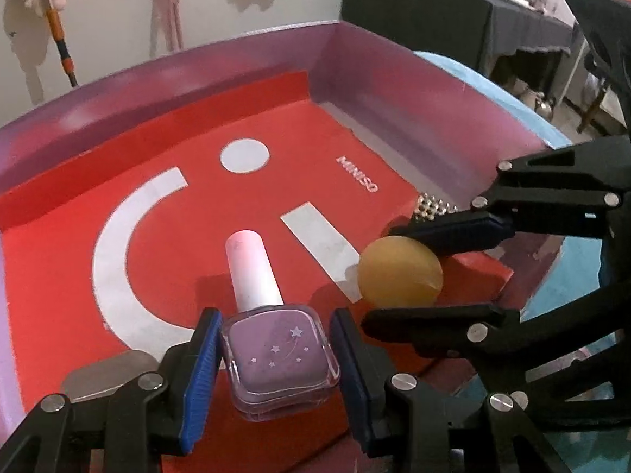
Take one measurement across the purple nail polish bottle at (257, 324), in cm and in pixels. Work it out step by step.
True span ~ 3.2 cm
Opposite edges: (221, 333), (314, 310)
Apparent span = sqrt((314 - 221)**2 + (333 - 310)**2) = 96 px
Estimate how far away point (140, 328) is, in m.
0.147
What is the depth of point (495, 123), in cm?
16.0
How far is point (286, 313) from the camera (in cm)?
10.9
